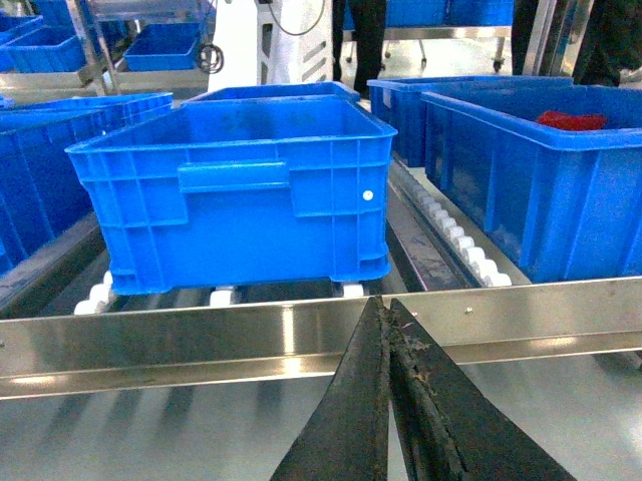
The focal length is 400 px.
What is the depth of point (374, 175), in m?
0.402
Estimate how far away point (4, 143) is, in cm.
51.2
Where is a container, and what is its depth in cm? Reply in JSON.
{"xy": [45, 199], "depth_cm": 59.4}
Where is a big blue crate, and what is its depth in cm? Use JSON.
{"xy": [226, 192], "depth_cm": 39.2}
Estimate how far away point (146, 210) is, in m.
0.393
